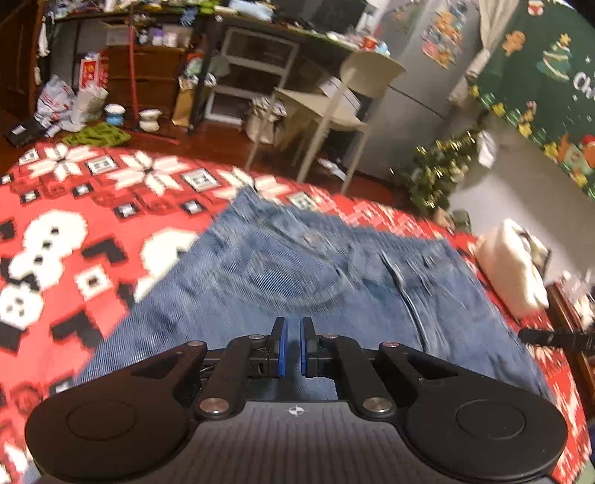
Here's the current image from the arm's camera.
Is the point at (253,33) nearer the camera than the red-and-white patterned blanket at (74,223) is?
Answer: No
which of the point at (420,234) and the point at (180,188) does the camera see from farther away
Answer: The point at (420,234)
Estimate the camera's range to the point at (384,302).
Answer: Around 24.8 cm
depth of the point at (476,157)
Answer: Around 124.5 cm
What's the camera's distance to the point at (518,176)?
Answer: Around 102.6 cm
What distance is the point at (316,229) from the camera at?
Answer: Around 29.5 cm
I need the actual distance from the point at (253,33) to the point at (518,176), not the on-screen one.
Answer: Around 170.2 cm
